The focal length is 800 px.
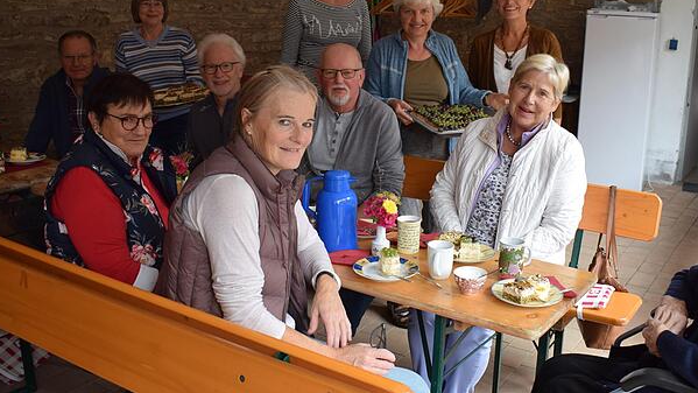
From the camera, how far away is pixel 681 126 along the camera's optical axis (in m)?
7.02

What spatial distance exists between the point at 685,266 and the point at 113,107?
12.4ft

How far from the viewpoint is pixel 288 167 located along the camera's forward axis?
2195mm

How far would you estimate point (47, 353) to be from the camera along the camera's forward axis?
3.59m

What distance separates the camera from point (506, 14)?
3.95 meters

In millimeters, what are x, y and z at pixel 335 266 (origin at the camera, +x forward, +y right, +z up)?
(2543, -44, -222)

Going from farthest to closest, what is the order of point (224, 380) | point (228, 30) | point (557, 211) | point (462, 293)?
point (228, 30) > point (557, 211) > point (462, 293) > point (224, 380)

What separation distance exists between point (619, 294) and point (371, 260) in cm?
91

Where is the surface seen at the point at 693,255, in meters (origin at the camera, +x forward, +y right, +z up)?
(5.18, 2.27, -0.39)

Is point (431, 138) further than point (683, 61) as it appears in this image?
No

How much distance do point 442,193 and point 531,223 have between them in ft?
1.37

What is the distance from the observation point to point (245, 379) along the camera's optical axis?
1.73m

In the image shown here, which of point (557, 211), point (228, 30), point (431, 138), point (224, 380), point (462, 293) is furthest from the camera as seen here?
point (228, 30)

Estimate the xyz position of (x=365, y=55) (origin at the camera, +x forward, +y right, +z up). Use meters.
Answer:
(4.36, 0.09, 0.77)

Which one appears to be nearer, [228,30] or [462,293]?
[462,293]

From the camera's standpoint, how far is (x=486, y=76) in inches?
164

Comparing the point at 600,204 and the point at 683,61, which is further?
the point at 683,61

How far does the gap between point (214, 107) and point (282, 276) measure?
1.59 m

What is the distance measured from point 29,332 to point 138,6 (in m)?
2.66

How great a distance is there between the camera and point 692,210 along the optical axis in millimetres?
6296

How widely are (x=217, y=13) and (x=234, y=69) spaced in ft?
12.9

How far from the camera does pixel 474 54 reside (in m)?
4.24

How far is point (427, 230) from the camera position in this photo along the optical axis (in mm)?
3912
